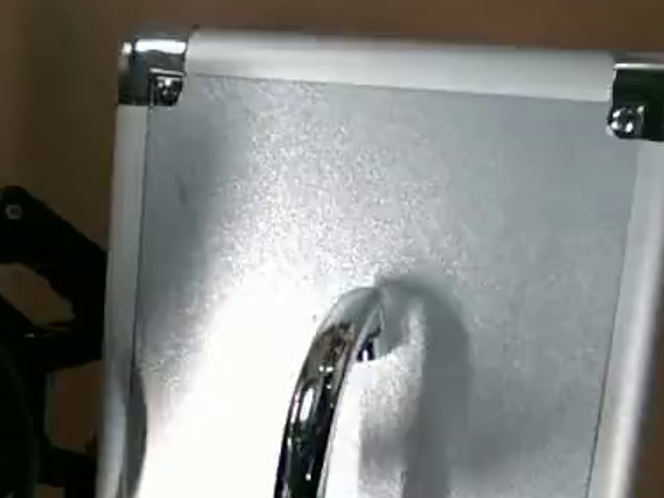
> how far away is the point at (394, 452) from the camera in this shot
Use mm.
I'd estimate 184mm.
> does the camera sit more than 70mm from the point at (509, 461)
Yes.
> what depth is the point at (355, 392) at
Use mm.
Depth: 186mm.
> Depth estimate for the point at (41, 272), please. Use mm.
The depth is 224mm.
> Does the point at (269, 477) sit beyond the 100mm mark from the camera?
Yes.
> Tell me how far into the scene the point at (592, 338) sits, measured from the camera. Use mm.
I'd say 173mm.
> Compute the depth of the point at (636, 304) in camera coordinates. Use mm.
Roughly 171mm.
